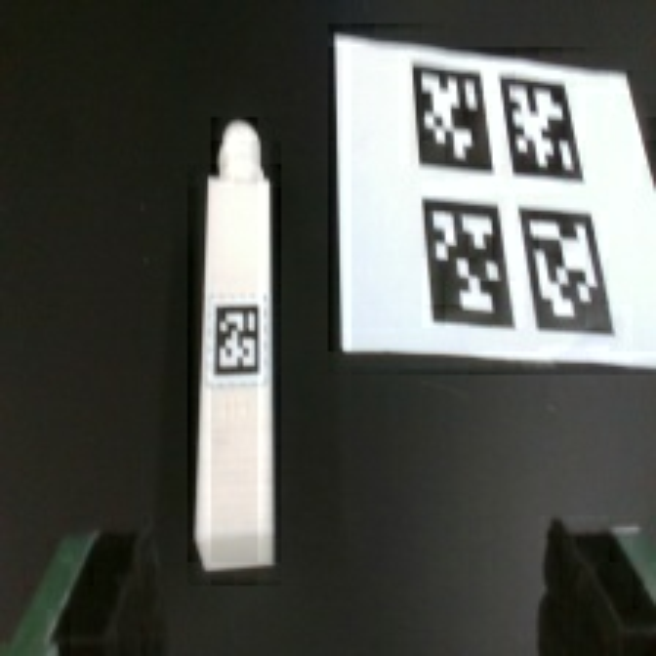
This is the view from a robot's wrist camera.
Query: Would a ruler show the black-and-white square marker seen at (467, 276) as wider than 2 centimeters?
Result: Yes
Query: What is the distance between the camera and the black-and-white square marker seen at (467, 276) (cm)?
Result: The depth is 27.1 centimeters.
